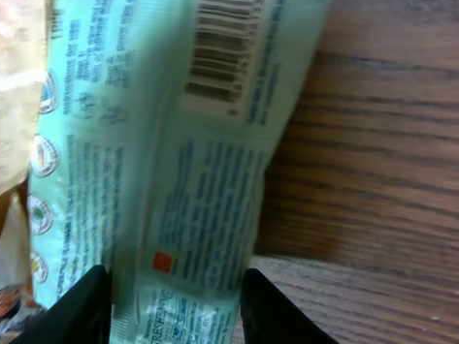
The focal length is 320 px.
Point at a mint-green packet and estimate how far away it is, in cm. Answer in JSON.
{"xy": [178, 68], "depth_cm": 6.9}
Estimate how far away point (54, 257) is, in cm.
9.3
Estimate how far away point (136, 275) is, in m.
0.084
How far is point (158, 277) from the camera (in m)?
0.082
